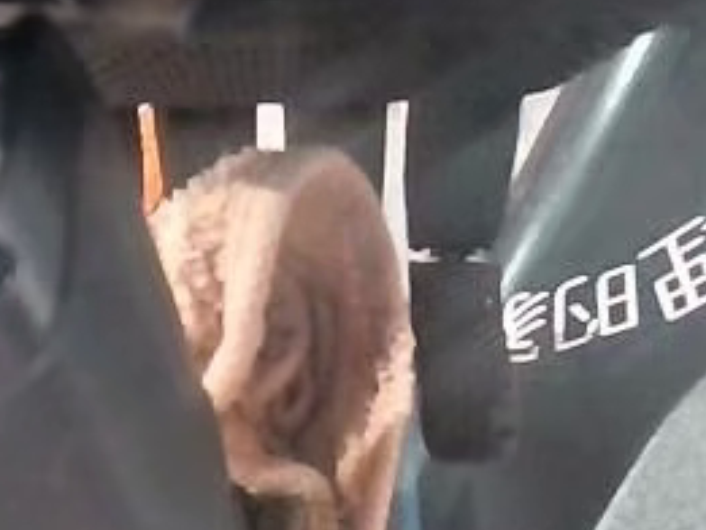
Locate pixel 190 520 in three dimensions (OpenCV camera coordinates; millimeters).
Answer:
(-15, 23, 71)

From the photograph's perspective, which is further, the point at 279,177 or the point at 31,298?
the point at 279,177

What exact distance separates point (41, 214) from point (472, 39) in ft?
0.125

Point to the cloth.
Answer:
[301, 331]

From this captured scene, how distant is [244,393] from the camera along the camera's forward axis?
0.092m

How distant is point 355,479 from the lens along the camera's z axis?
0.093 meters

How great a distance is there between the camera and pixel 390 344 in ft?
0.327

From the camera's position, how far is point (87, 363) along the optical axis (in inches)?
2.27

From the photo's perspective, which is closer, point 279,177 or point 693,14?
point 693,14

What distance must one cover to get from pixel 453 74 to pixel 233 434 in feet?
0.147

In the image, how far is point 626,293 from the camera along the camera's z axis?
0.242 meters

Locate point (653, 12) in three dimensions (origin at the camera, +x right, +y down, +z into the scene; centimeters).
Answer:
(2.3, -2.0, 6.9)

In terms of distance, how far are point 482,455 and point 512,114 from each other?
0.173 ft

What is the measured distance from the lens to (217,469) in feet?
0.253

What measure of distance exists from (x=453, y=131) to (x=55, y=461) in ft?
0.251

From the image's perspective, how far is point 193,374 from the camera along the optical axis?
0.071m

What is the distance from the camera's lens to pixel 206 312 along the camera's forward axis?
0.094m
